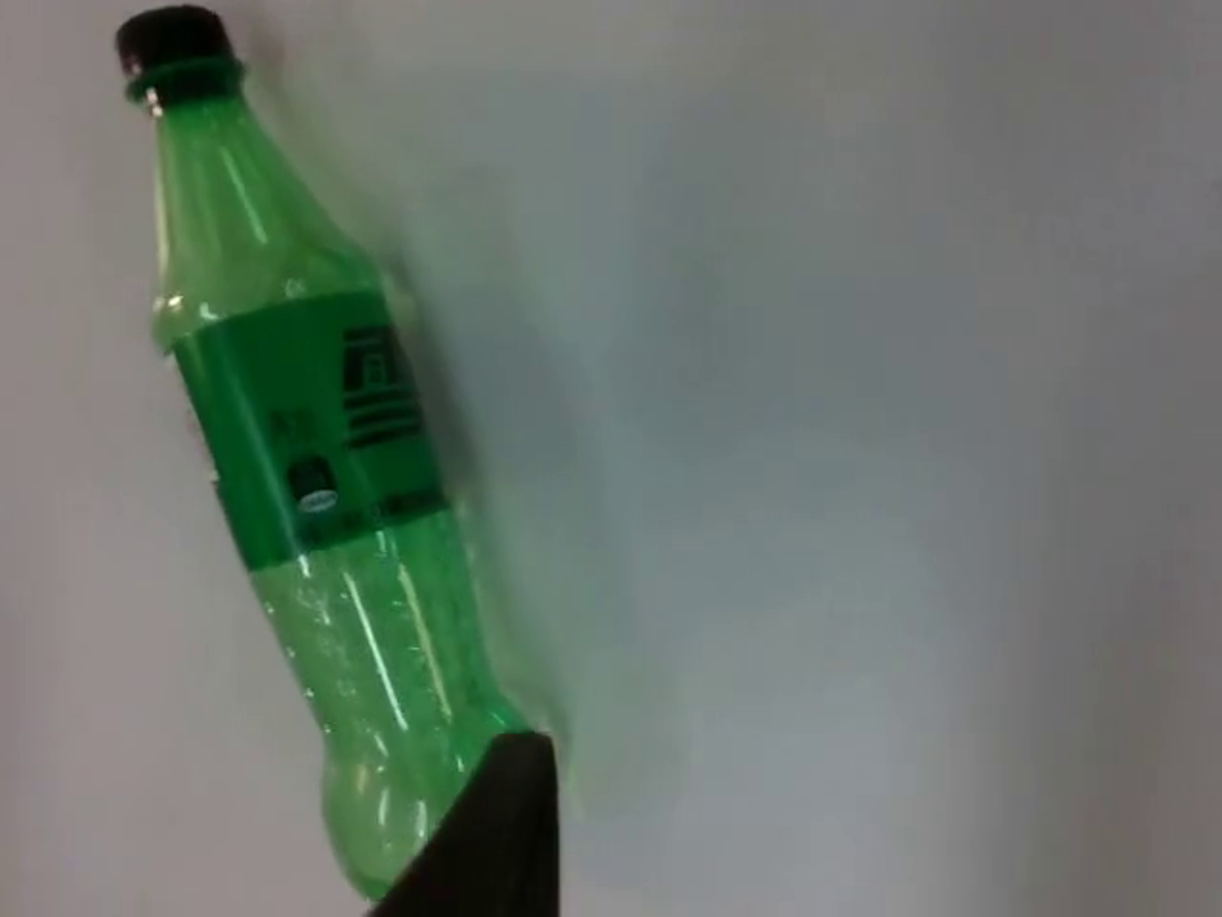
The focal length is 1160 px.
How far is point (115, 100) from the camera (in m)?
0.348
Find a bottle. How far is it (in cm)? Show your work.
Location: (273, 325)
Edges: (214, 472), (418, 401)
Span in the image = √((418 − 214)² + (472 − 401)²) = 216 px
Real span ≈ 5.4 cm
Distance from the camera = focal length × real span / span in the image = 1160 × 5.4 / 216 = 29.0 cm
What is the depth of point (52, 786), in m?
0.379
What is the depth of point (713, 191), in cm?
31.5
